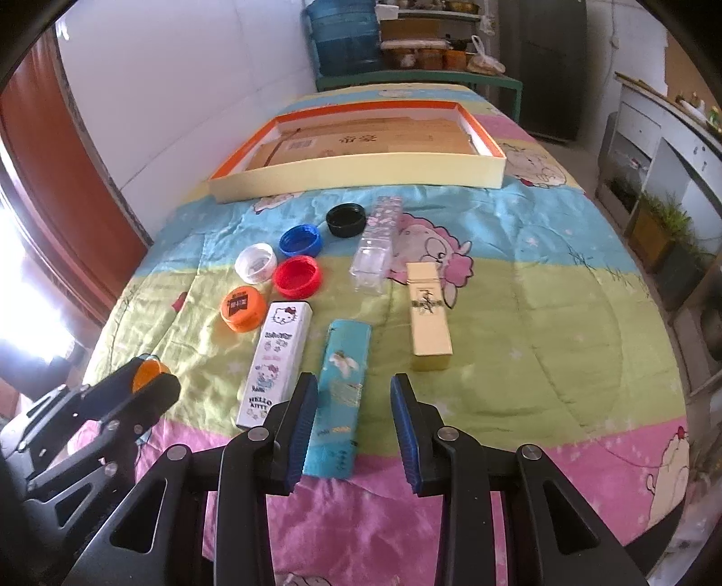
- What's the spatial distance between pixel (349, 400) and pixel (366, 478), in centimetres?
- Around 3.9 centimetres.
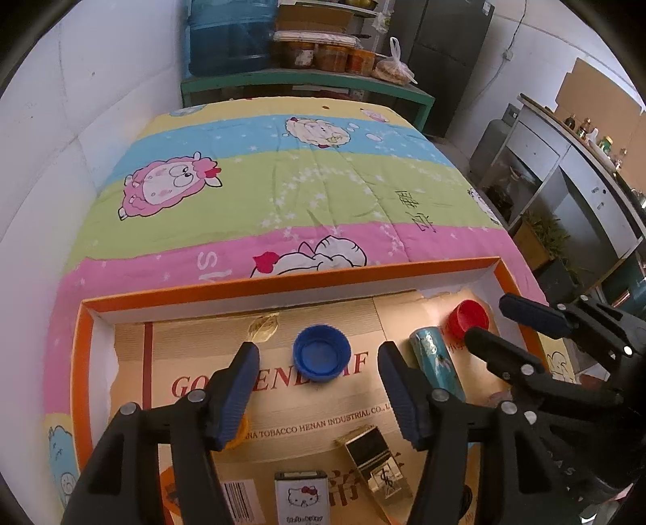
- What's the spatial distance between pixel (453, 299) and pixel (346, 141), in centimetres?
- Around 24.1 centimetres.
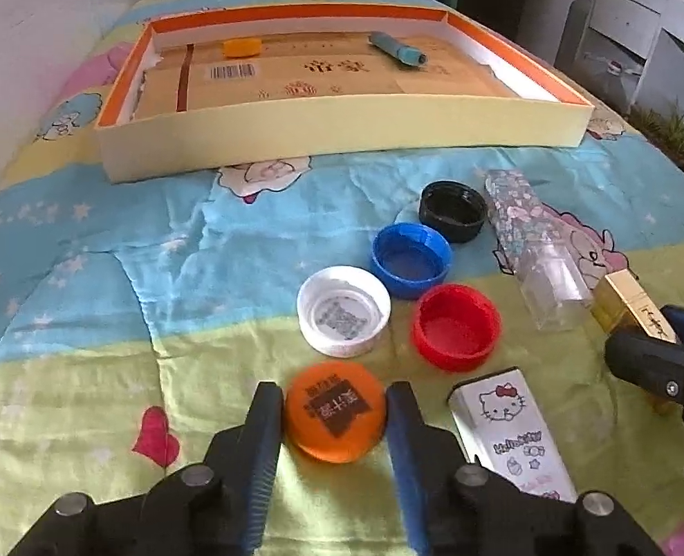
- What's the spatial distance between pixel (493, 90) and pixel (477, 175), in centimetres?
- Around 13.6 centimetres.
